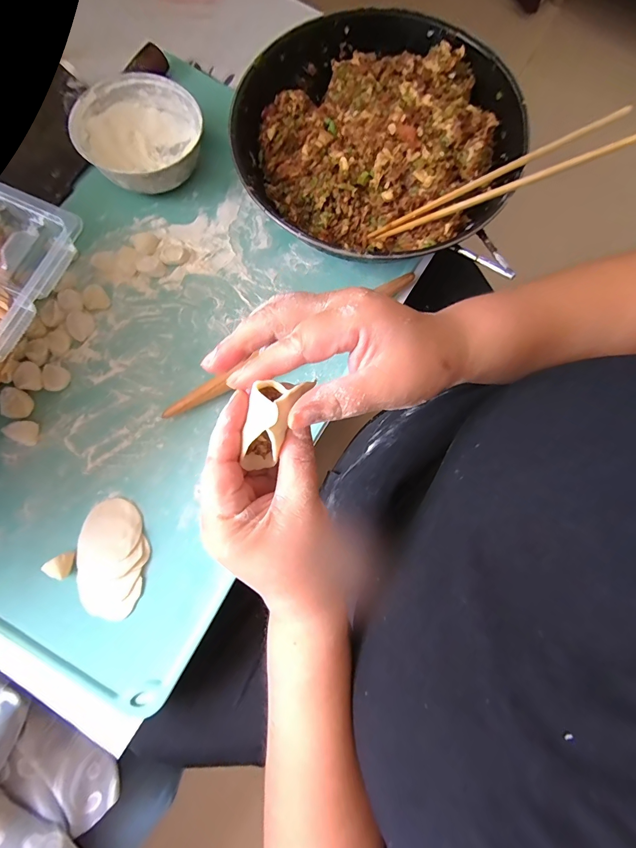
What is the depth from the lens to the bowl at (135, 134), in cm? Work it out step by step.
Edge pixels: (68, 132), (203, 132)
Actual span across the line of sight ≈ 16.6 cm
Span in the image = 203 - 68 = 135 px
Focal length ≈ 370 px
Depth = focal length × actual span / span in the image = 370 × 16.6 / 135 = 45.5 cm
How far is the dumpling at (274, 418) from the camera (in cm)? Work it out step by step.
Edge pixels: (286, 382), (243, 469)
Actual span across the line of sight ≈ 5.2 cm
Span in the image = √((286 - 243)² + (469 - 382)²) = 97 px
Depth = focal length × actual span / span in the image = 370 × 5.2 / 97 = 19.8 cm
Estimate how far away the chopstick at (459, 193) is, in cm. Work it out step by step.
Edge pixels: (367, 237), (631, 110)
Actual span across the line of sight ≈ 30.5 cm
Span in the image = √((631 - 367)² + (237 - 110)²) = 293 px
Depth = focal length × actual span / span in the image = 370 × 30.5 / 293 = 38.5 cm
